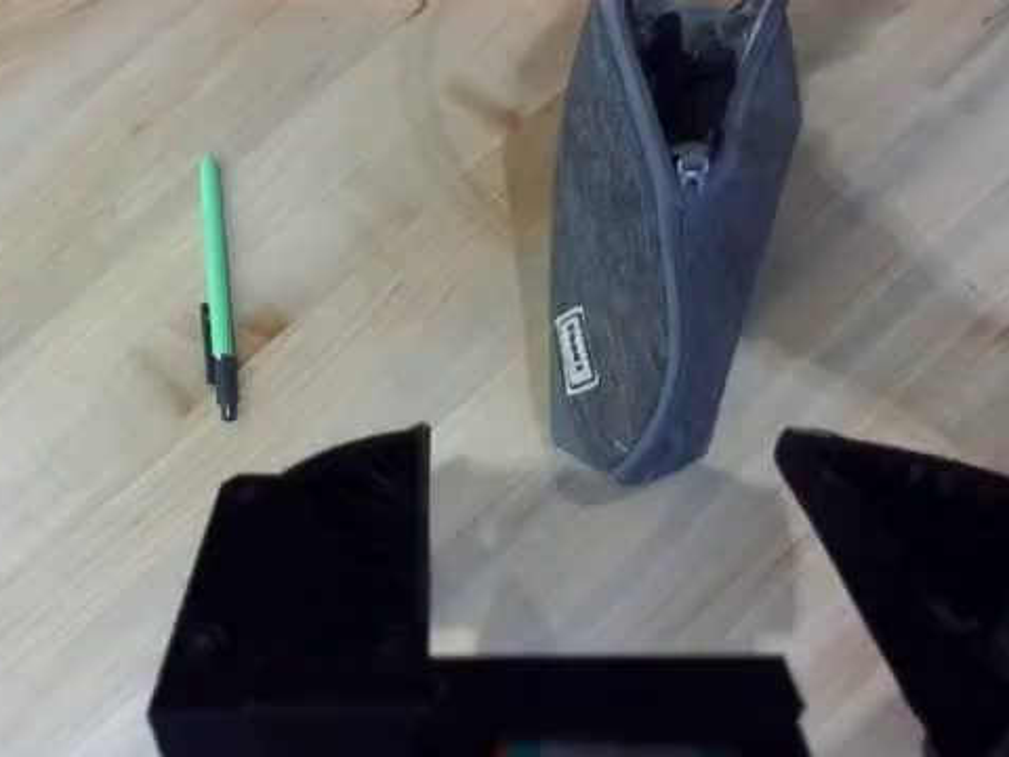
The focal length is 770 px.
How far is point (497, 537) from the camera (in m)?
0.372
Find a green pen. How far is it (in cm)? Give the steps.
Location: (215, 284)
Edges: (204, 156), (225, 418)
Size in pixels = √((225 − 204)² + (418 − 156)²) = 263 px
True size ≈ 14.4 cm
Depth = focal length × true size ÷ size in pixels = 770 × 14.4 ÷ 263 = 42.2 cm
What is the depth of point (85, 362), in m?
0.404
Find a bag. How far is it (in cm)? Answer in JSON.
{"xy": [667, 274], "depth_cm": 29.6}
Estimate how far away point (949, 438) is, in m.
0.367
